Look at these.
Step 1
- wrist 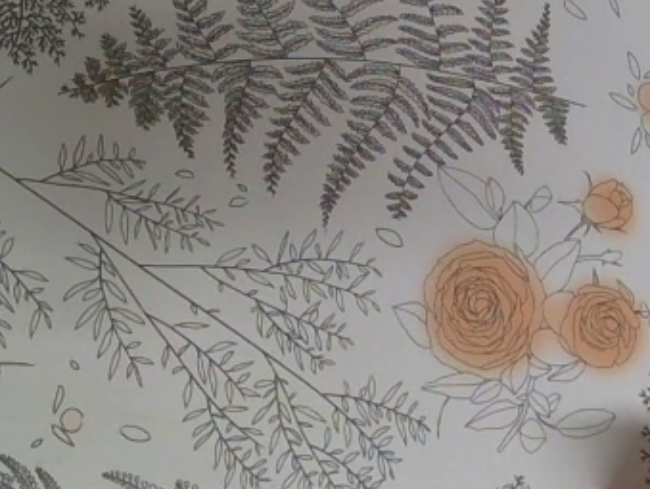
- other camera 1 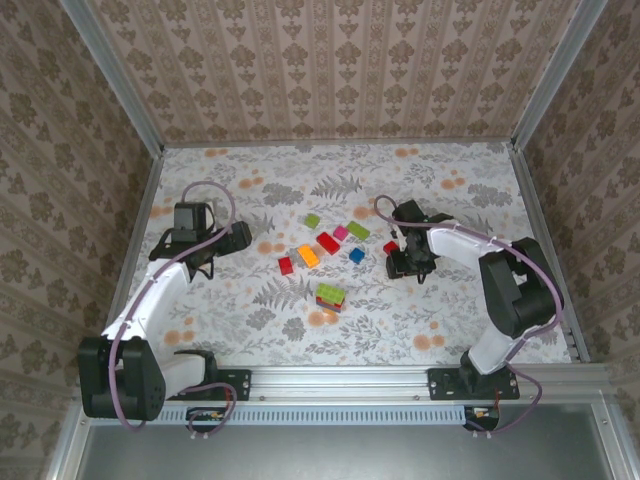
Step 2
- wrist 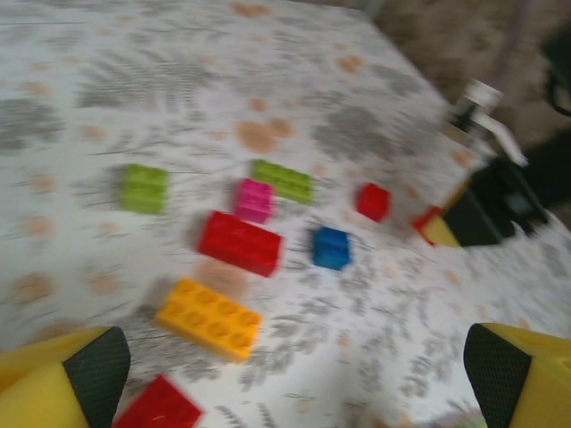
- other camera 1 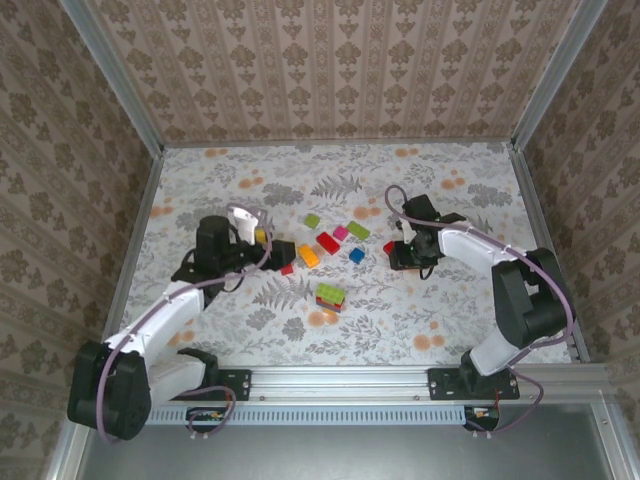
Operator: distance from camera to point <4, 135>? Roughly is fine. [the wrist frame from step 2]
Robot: 251 millimeters.
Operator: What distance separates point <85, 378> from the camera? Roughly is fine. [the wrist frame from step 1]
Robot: 201 millimeters.
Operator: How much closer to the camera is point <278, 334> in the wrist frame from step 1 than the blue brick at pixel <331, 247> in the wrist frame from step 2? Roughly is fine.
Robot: 92 millimeters.
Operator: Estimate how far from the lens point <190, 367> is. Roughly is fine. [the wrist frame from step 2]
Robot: 222 millimeters.
